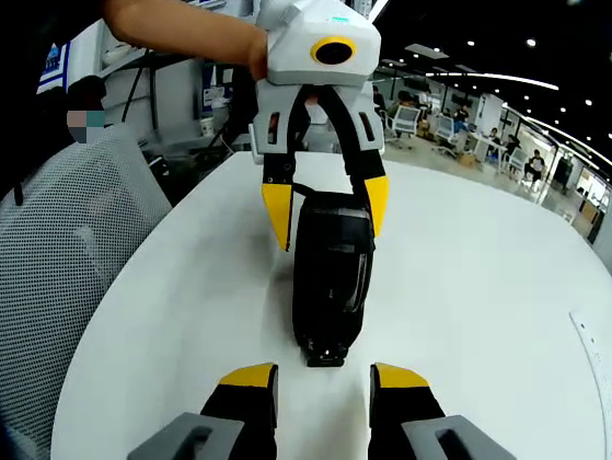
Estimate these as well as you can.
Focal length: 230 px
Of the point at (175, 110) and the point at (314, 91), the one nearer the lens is the point at (314, 91).
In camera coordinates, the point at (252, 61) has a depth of 6.6 inches.
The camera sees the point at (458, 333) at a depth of 5.9 inches.
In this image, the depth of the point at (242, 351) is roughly 5.5 inches.
